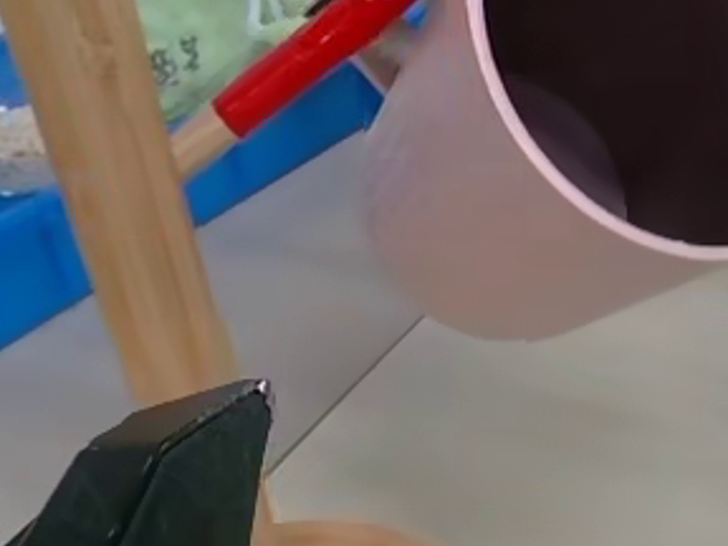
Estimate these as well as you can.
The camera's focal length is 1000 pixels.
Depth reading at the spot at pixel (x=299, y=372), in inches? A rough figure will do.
17
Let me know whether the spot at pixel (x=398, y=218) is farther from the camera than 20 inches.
no
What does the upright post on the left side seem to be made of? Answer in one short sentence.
The post seems to be made of light-coloured wood.
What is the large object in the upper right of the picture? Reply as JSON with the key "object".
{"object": "pink cup"}
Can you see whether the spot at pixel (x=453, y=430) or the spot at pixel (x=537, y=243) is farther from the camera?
spot at pixel (x=453, y=430)
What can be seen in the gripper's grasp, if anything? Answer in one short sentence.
Nothing can be seen in the gripper's grasp.
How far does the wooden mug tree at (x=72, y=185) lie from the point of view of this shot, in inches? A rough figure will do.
8
